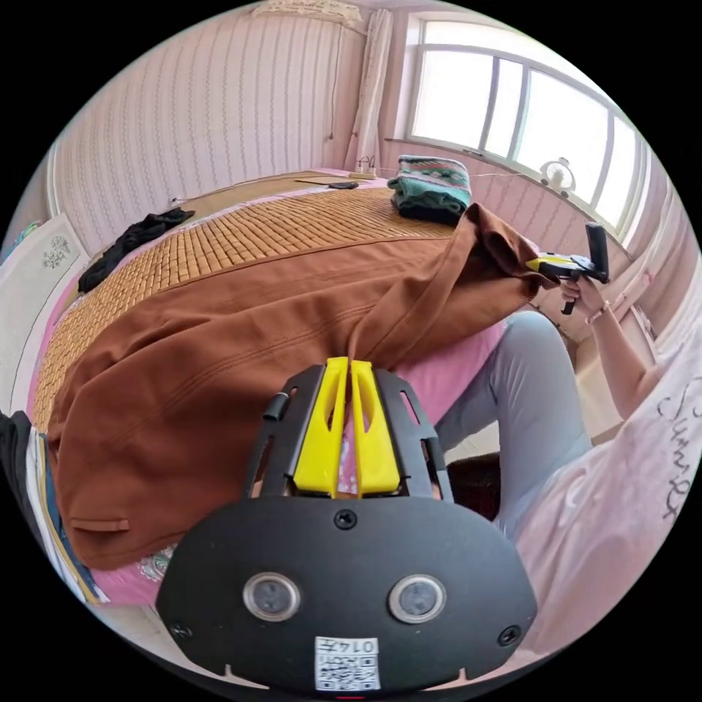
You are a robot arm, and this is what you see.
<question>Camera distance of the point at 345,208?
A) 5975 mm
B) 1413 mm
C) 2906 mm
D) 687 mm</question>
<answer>D</answer>
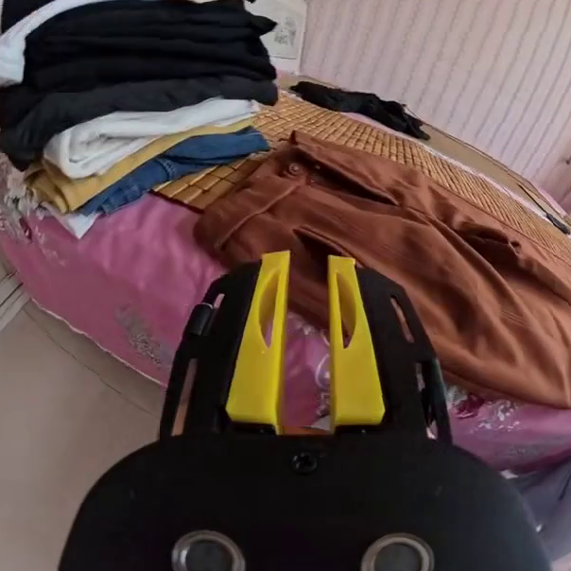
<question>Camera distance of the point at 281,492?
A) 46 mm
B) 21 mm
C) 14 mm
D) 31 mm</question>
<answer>A</answer>
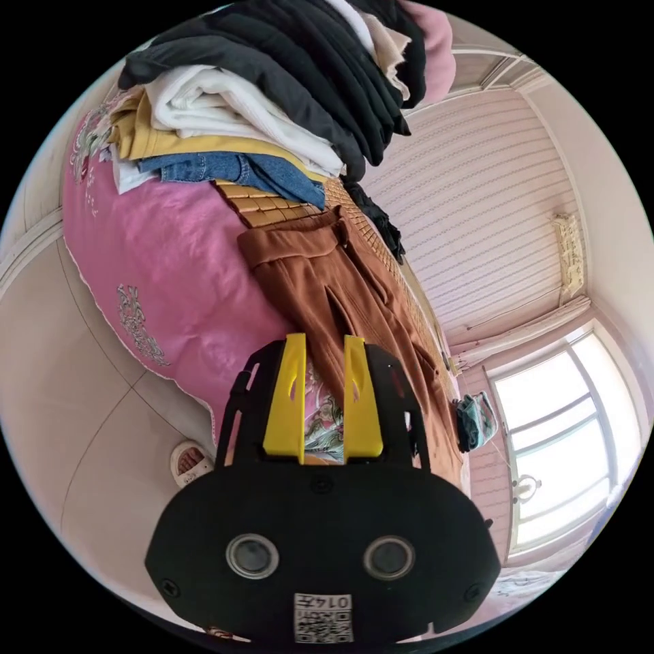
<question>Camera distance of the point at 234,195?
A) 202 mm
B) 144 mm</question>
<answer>A</answer>
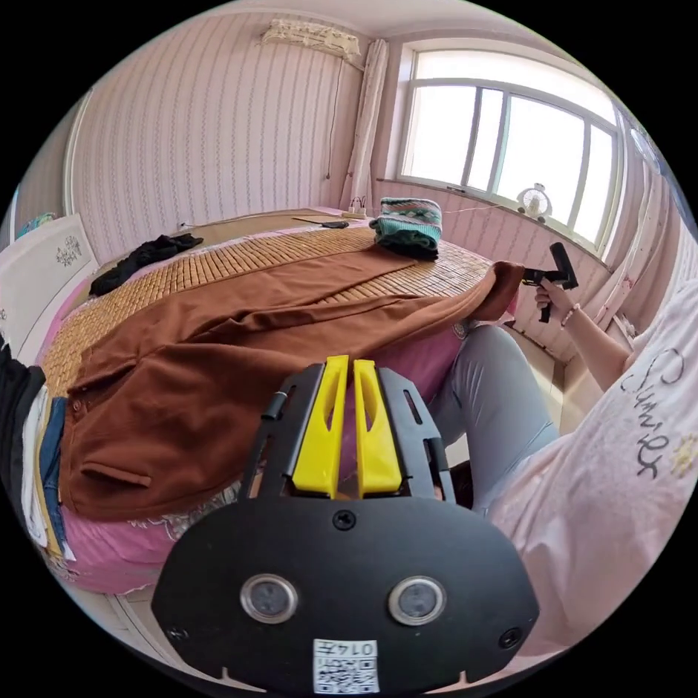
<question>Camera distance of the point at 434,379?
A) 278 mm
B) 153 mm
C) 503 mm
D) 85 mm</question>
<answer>C</answer>
